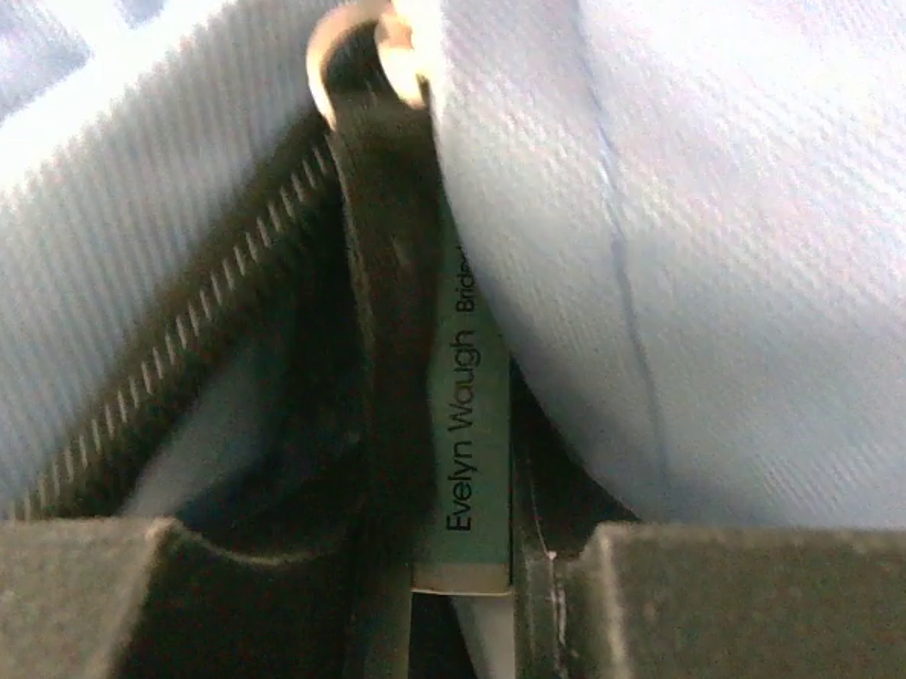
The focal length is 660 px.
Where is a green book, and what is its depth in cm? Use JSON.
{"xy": [462, 422], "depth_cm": 10.6}
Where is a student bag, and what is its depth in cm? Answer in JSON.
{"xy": [828, 193], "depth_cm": 8.3}
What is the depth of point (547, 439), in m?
0.10
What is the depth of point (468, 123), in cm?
7.8
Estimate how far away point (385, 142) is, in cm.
8.3
